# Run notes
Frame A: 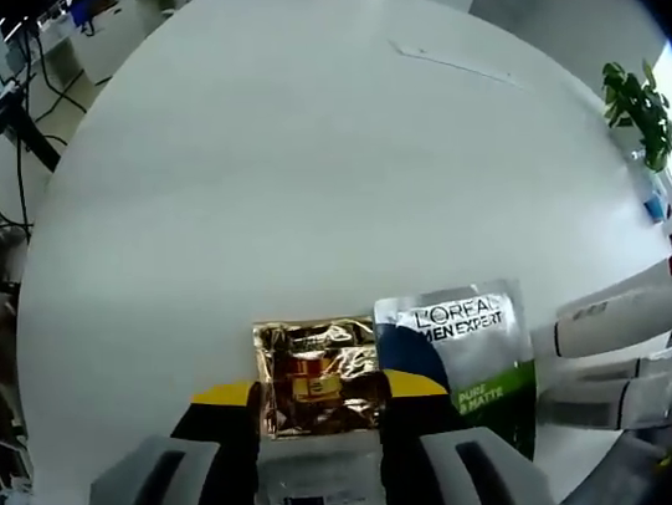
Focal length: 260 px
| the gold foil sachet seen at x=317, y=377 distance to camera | 109 mm |
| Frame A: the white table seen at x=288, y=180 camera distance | 174 mm |
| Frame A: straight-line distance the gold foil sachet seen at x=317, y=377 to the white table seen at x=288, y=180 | 126 mm |
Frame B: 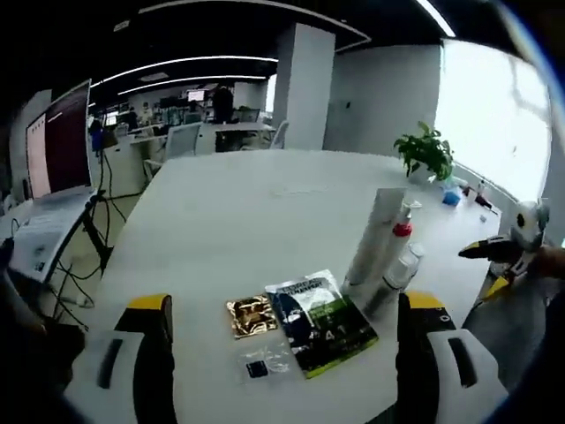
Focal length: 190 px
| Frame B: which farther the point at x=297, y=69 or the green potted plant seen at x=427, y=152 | the point at x=297, y=69 |
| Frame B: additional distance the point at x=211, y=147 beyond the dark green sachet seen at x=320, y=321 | 1890 mm |
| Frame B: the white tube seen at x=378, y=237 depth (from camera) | 208 mm |
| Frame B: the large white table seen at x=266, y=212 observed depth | 475 mm |
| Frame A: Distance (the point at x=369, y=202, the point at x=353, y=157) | 40 mm |
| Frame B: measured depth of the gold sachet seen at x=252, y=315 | 234 mm |
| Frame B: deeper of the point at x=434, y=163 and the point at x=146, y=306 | the point at x=434, y=163 |
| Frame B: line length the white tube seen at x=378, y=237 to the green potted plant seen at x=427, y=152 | 895 mm |
